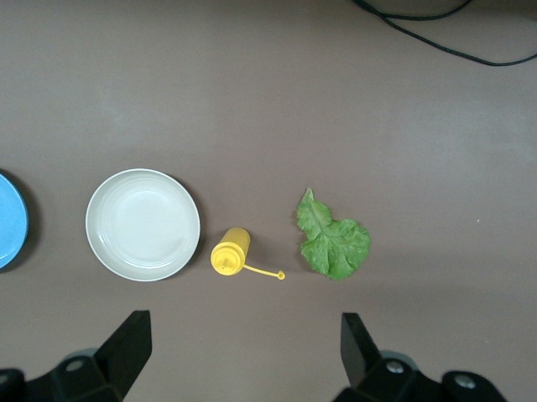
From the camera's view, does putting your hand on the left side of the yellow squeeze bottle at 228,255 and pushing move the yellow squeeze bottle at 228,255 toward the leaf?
yes
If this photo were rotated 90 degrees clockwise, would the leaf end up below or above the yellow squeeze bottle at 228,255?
below
